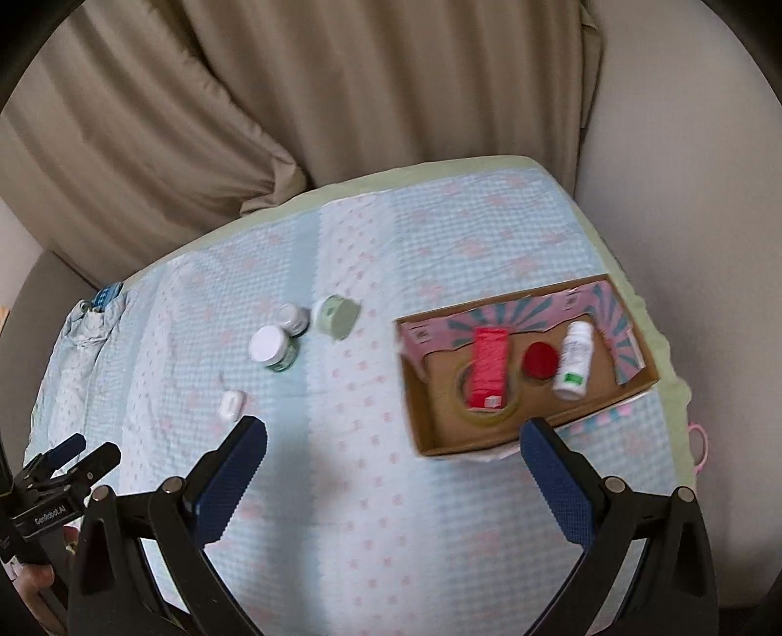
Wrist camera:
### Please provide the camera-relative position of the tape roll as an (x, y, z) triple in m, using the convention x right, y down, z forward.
(0.137, 0.113, 0.369)

